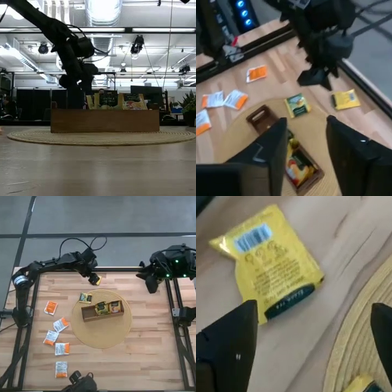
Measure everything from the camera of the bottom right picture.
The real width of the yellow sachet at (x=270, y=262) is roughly 0.058 meters.
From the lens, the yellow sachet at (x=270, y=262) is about 0.191 meters away.
